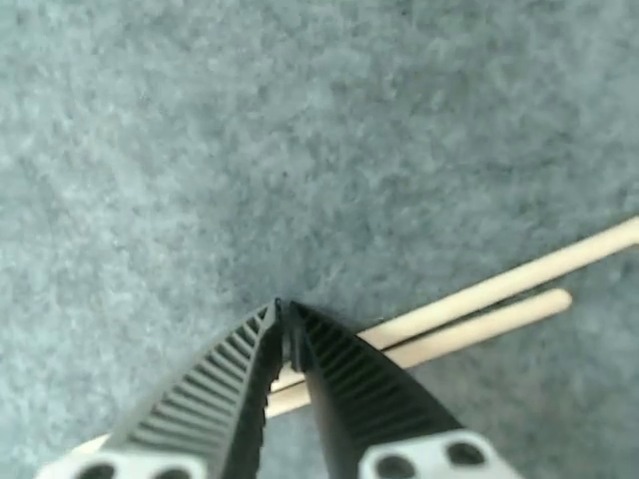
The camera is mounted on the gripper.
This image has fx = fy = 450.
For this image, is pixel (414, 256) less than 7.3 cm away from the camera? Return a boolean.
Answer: false
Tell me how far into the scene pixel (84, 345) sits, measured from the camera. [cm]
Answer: About 13.5 cm from the camera.
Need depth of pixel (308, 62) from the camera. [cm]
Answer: 11.9 cm.
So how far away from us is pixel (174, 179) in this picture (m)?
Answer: Pixel (174, 179) sits about 0.126 m away.
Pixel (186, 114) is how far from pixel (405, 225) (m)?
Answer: Estimated: 0.067 m.
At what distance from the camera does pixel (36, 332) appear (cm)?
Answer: That's 13.5 cm.
